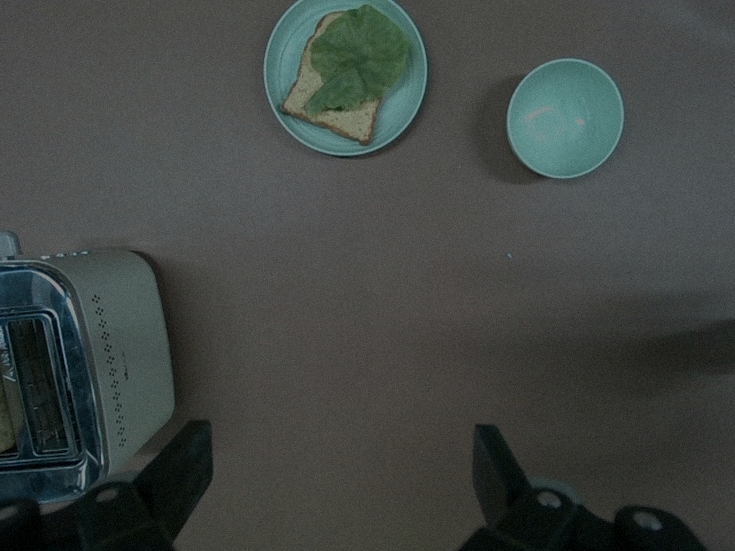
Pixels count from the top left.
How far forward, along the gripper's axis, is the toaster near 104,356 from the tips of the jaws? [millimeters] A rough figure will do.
289 millimetres
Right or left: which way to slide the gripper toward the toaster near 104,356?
Left
